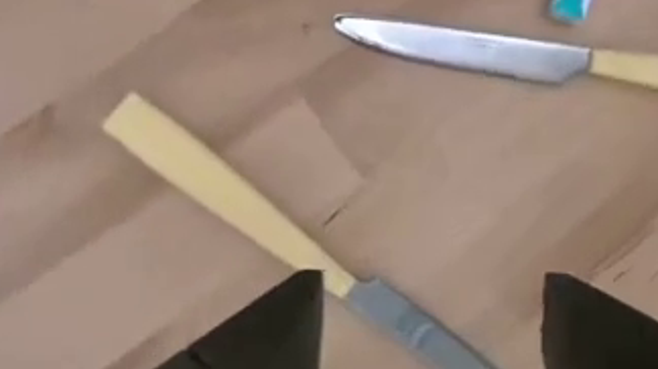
From the fingertips, how far forward (along the gripper axis) is the pale yellow handle at pixel (x=149, y=132)? -> 5.3 inches
Estimate the left/right move needed to align the gripper with the pale yellow handle at pixel (x=149, y=132). -> left by 3.7 inches
